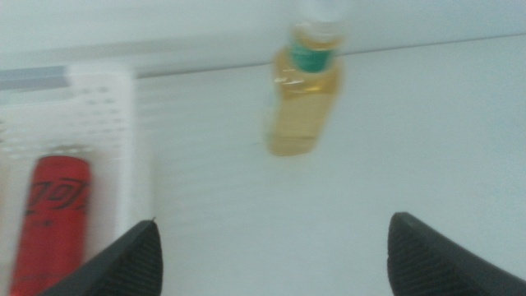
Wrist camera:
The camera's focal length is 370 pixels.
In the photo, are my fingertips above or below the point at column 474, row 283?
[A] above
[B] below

[A] above

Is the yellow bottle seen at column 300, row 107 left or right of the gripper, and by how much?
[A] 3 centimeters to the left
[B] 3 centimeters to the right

[B] 3 centimeters to the right

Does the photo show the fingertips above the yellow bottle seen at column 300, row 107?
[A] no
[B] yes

[A] no

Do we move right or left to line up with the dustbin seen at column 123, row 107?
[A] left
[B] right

[A] left

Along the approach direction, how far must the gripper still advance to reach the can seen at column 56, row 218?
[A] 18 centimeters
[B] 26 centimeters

[A] 18 centimeters

